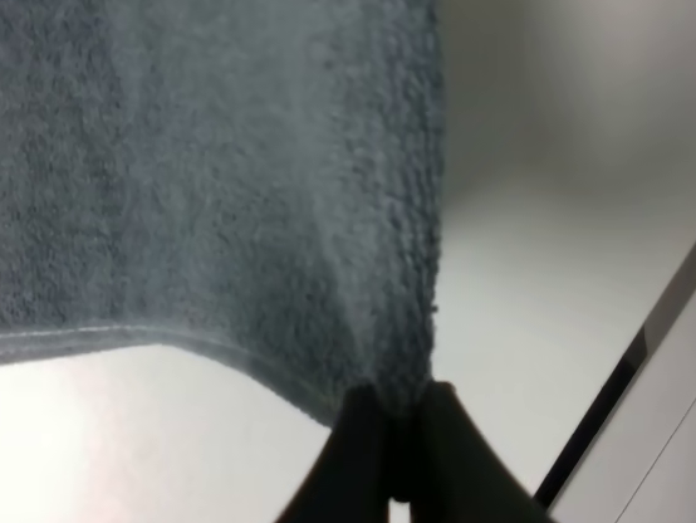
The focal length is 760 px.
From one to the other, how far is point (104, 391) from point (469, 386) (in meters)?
0.13

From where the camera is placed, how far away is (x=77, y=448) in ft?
0.88

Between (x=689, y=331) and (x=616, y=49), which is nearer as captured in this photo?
(x=616, y=49)

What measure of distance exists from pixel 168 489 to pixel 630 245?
0.610 ft

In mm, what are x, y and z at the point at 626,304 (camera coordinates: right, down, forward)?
(101, 16, 278)

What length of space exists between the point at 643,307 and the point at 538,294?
1.54 inches

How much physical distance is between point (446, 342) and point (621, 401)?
8.84 inches

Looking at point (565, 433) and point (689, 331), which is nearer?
point (565, 433)

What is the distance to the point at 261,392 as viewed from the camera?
27.2 centimetres

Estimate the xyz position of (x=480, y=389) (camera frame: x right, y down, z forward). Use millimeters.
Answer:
(48, 46, 277)

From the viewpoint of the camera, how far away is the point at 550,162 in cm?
27.2

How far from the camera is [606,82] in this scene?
271mm

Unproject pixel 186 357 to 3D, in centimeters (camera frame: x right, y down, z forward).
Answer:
(-5.6, 3.4, 26.9)

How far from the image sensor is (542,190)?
0.896ft

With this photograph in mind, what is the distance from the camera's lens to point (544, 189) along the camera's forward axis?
273 millimetres

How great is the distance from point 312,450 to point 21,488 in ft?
0.33

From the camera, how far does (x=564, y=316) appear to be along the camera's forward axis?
277 mm

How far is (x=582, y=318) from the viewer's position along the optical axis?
27.7 centimetres

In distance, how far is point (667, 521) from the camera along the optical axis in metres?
0.46

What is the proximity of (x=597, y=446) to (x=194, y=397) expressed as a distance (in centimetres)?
27.9
